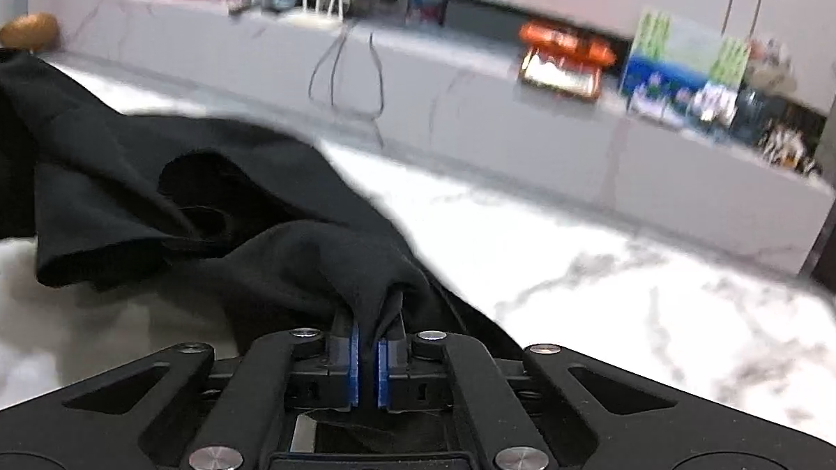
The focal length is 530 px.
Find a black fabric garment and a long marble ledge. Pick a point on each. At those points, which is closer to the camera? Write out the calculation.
Black fabric garment: pixel (119, 196), depth: about 18.1 cm
Long marble ledge: pixel (421, 95), depth: about 149.7 cm
Depths: 18.1 < 149.7
Answer: black fabric garment
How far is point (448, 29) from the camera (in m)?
1.657
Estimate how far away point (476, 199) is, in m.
0.519
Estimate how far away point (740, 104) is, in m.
1.247
